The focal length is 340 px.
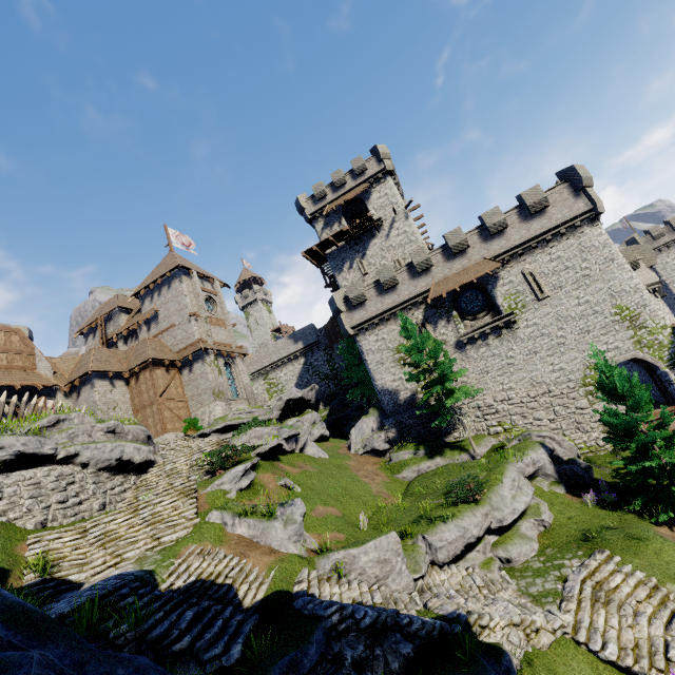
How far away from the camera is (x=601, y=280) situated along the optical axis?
23.2 meters

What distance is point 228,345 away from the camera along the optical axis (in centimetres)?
3481

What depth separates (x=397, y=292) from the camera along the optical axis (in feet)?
92.0

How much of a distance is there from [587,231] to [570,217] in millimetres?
1561

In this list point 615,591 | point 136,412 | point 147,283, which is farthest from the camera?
point 147,283

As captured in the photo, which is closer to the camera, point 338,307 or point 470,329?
point 470,329

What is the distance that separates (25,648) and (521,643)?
1160 cm

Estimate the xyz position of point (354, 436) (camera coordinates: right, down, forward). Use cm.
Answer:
(144, 817, 2795)

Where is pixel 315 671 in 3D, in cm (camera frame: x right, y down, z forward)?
(-46, 706, 714)

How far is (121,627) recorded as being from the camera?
7.08 metres

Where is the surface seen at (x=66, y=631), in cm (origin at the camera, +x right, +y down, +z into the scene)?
(-493, 535, 615)

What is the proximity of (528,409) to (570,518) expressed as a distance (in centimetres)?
924

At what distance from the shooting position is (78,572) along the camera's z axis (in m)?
10.9

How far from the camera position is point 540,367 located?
2384cm

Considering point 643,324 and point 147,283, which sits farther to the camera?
point 147,283

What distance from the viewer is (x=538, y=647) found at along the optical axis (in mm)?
9602

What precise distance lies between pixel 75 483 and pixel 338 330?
32220 mm

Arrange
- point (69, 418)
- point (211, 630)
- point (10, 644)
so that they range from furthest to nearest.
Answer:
point (69, 418) > point (211, 630) > point (10, 644)

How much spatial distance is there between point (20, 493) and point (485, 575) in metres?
18.5

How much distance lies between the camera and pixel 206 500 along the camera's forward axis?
1440 cm

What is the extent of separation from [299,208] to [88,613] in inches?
1510

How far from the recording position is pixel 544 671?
8977mm

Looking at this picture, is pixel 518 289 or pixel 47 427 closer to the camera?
pixel 47 427
